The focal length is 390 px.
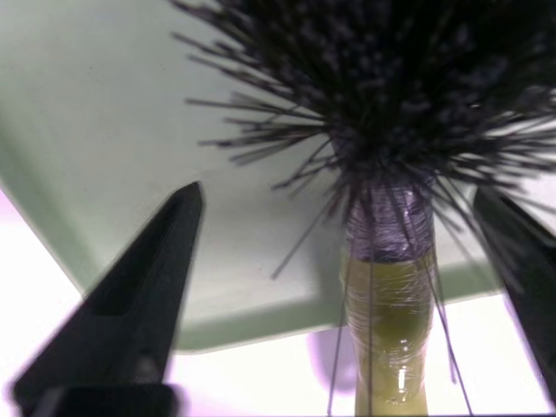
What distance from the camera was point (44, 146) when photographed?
0.139 meters

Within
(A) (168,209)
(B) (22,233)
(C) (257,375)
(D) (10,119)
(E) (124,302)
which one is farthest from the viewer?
(C) (257,375)

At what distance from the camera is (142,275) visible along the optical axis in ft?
0.283

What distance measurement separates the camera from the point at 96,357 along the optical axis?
0.069m

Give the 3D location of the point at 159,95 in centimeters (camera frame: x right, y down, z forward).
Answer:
(-3.7, -3.6, 12.7)

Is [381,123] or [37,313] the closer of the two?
[381,123]

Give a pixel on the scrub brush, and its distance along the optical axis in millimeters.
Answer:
(387,303), 111 millimeters

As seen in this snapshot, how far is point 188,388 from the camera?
195 mm

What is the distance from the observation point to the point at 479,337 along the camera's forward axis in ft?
0.530

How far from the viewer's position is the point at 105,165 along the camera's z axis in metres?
0.140

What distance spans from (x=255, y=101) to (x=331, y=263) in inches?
2.63

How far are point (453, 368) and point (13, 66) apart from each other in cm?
20.5

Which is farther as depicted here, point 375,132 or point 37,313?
point 37,313

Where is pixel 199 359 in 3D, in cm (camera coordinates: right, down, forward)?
(-3.6, 7.0, 18.4)

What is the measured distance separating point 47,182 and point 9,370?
11.6 cm

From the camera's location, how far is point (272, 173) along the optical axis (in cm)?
13.5

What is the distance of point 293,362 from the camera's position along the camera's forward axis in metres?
0.179

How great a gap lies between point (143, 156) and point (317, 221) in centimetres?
6.5
